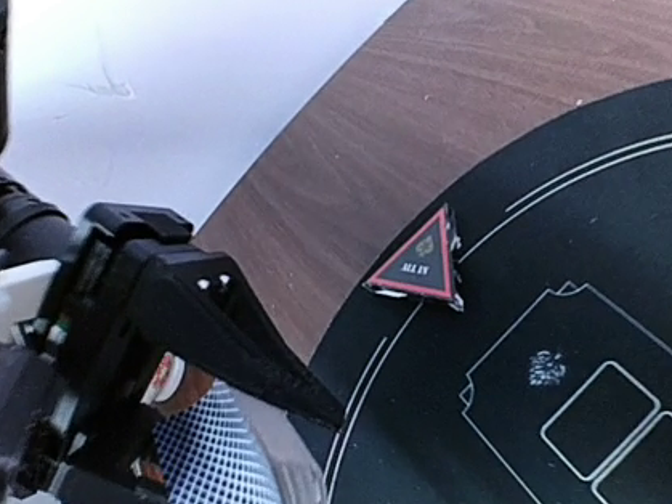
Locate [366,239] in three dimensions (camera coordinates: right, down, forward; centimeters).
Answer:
(2.0, -0.8, 36.1)

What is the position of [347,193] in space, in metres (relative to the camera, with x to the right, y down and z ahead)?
(0.008, -0.043, 0.401)

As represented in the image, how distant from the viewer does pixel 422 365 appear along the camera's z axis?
27.9cm

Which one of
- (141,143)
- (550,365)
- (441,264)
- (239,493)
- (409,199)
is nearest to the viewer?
(239,493)

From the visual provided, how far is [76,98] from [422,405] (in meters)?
0.446

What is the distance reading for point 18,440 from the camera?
3.70 inches

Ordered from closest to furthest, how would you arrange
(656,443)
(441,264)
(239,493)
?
(239,493) → (656,443) → (441,264)

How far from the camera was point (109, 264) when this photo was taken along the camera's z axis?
15.8 centimetres

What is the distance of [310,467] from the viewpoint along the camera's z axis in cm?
14.0

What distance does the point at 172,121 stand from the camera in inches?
21.29

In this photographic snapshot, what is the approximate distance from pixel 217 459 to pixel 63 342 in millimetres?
61

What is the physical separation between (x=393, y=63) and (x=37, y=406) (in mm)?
422

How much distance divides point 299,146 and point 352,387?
25.5cm

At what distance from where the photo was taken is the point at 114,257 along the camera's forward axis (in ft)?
0.519

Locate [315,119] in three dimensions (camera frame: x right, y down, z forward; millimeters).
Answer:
(-21, -122, 496)

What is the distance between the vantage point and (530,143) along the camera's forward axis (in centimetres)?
30.8

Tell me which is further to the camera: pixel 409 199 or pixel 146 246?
pixel 409 199

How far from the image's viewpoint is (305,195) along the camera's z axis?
43.7 cm

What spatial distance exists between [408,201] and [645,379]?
19.7 cm

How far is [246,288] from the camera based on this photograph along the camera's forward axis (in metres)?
0.201

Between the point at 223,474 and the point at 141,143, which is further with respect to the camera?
the point at 141,143

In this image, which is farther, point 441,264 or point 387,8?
point 387,8

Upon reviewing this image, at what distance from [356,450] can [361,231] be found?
0.150 m
